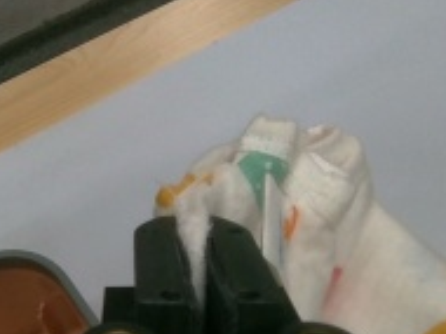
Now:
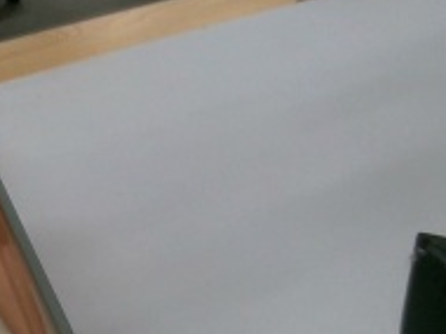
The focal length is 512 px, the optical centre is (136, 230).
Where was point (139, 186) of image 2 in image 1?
hidden
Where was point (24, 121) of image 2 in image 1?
[61, 181]
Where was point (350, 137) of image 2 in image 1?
[381, 157]
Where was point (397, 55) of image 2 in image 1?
[413, 50]
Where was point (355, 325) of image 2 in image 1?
out of view
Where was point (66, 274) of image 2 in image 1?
out of view
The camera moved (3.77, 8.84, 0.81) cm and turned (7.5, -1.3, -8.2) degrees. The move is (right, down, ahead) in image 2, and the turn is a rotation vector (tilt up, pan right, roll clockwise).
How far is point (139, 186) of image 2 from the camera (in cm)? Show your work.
Same point in image 1: hidden, so can't triangulate
Estimated depth ≈ 33.7 cm
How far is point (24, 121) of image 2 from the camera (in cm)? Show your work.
Same point in image 1: (61, 181)
Lens distortion: small
Without the rotation = (61, 181) rotated by (-7.5, 1.3, 8.2) degrees = (76, 239)
Shift in y = 239 - 121 = 118 px
Pixels from centre = 239 - 230 = 9 px
Depth = (focal length * move down - pixels from centre * move ahead) / shift = (512 * 8.84 - 9 * 0.81) / 118 = (4526.08 - 7.29) / 118 = 4518.79 / 118 = 38.3 cm
